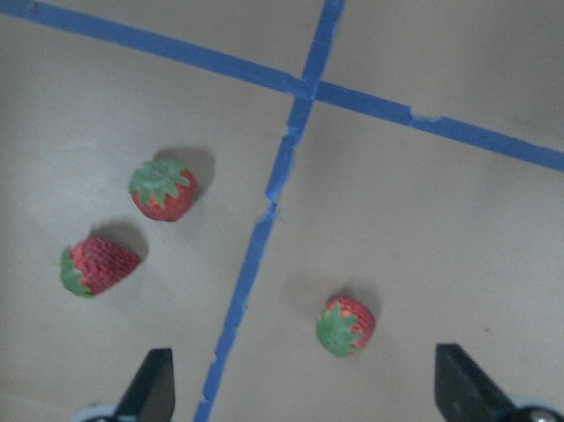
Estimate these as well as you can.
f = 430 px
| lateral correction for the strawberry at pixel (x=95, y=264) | Left. |
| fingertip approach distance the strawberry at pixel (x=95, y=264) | 5.9 centimeters. |
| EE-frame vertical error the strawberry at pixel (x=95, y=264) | Up: 2.0 centimeters. |
